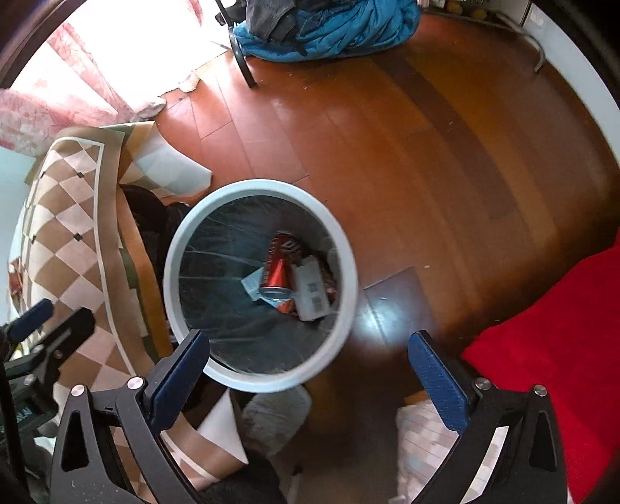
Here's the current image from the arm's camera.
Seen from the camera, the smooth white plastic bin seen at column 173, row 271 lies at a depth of 292 millimeters.
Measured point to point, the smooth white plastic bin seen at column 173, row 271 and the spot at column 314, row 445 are 538 millimeters apart.
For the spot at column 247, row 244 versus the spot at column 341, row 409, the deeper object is the spot at column 341, row 409.
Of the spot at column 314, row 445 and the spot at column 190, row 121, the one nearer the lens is the spot at column 314, row 445.
